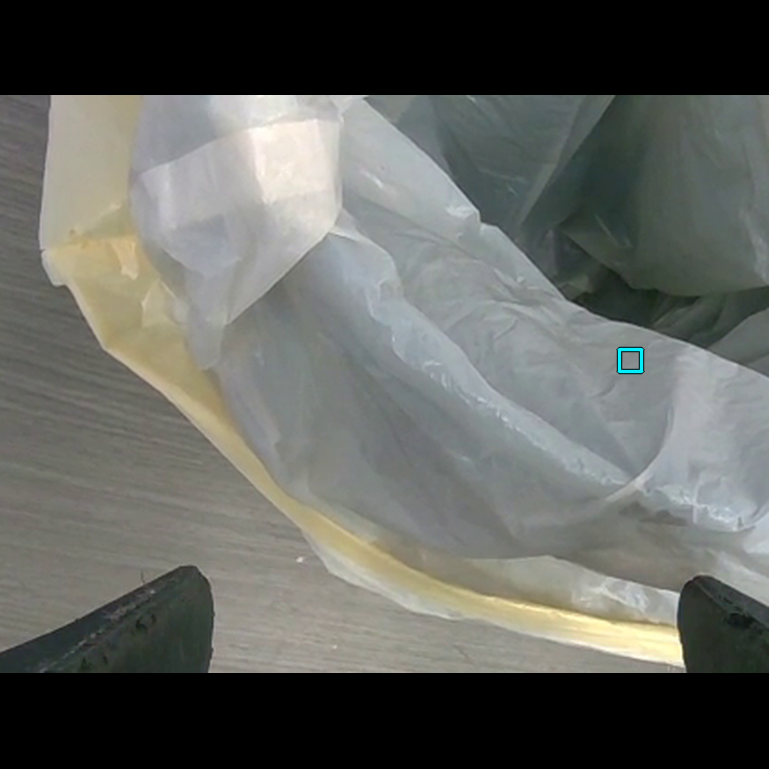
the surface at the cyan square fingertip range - 2 inches
